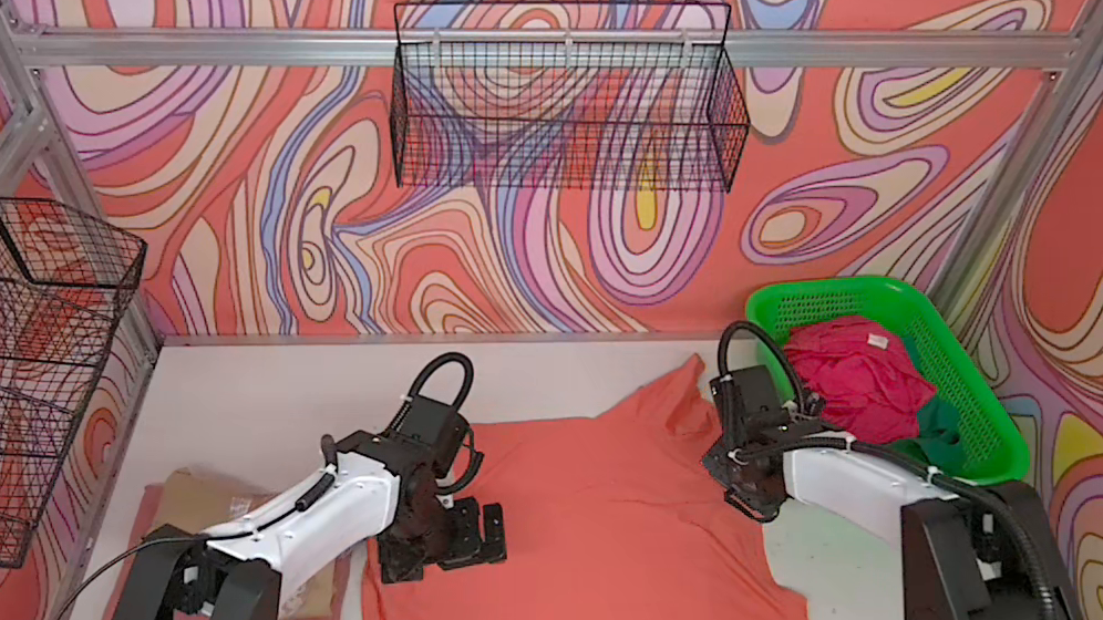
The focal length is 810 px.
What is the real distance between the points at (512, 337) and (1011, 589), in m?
0.846
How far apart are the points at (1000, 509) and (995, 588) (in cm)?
5.9
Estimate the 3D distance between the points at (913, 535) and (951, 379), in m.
0.655
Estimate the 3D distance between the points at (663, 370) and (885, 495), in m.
0.615
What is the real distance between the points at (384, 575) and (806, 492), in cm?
43.9
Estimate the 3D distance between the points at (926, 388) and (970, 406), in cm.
5.9
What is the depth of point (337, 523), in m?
0.604
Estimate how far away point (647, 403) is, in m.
1.139
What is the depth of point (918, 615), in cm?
56.4
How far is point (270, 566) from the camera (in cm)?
51.8
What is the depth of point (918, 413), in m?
1.091
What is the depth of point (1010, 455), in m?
1.004
